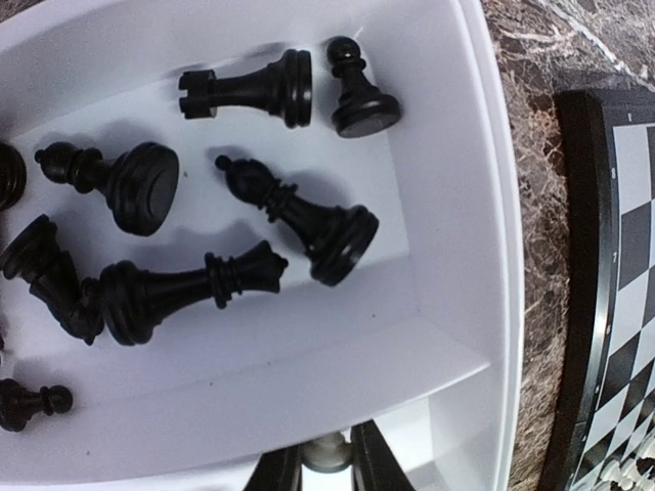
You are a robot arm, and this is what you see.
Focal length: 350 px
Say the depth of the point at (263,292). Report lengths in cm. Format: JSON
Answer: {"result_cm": 8.4}
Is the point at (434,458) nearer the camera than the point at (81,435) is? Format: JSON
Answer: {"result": false}
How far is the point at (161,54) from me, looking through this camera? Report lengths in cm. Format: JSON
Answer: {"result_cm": 6.0}
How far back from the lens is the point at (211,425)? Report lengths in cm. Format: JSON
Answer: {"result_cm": 6.7}
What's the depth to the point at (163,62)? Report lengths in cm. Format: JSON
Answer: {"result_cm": 6.4}
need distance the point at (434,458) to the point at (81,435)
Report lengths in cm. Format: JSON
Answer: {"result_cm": 11.7}
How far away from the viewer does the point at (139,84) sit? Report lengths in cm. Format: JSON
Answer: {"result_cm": 6.7}
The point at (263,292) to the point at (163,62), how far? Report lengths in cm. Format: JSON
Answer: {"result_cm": 5.8}
